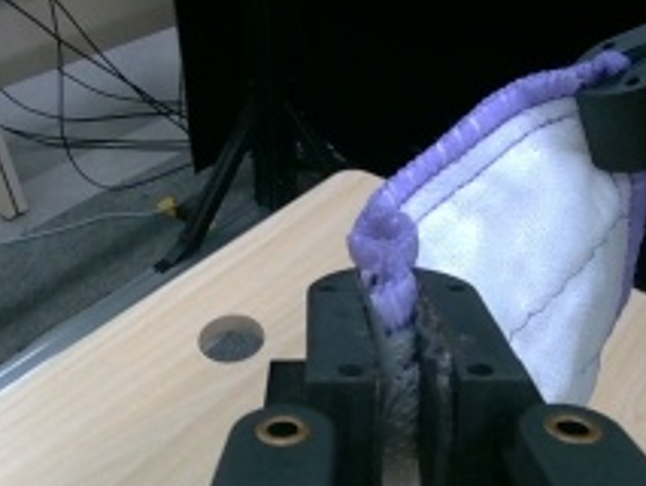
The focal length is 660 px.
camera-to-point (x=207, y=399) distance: 446 mm
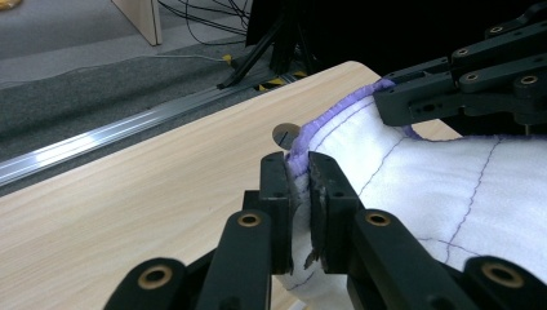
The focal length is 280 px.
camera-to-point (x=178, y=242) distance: 258 mm
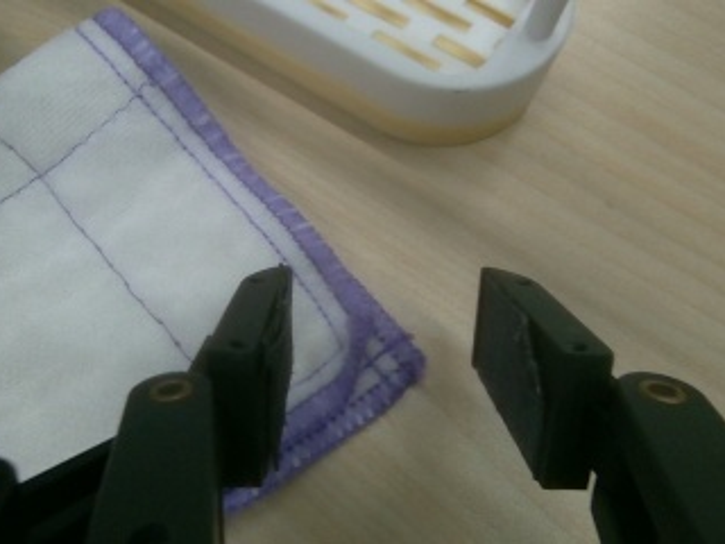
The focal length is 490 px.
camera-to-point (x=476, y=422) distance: 123 mm
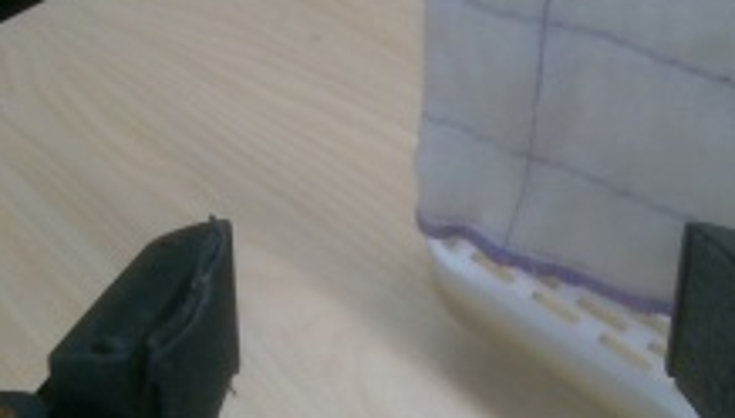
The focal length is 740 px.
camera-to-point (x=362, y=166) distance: 374 mm
